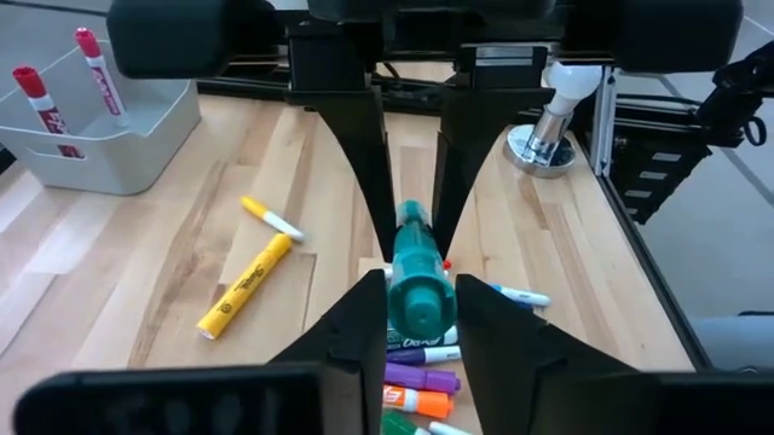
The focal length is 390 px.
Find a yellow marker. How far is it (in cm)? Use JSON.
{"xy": [213, 322], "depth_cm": 32.5}
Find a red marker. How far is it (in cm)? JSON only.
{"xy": [26, 74], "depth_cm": 36.5}
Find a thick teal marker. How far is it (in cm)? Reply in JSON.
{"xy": [420, 294], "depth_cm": 9.7}
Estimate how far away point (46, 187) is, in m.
0.423
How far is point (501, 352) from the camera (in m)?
0.074
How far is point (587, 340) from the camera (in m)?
0.368
